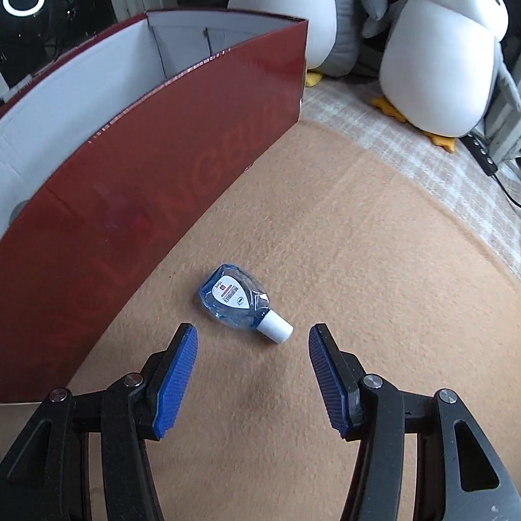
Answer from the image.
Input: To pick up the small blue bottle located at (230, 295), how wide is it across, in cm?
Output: 2.7 cm
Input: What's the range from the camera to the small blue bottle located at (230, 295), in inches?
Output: 5.7 in
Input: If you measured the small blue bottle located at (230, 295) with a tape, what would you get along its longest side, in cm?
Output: 5.5 cm
